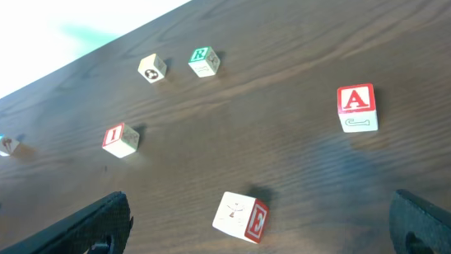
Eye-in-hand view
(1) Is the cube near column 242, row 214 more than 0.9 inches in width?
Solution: yes
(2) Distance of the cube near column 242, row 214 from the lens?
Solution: 0.208 meters
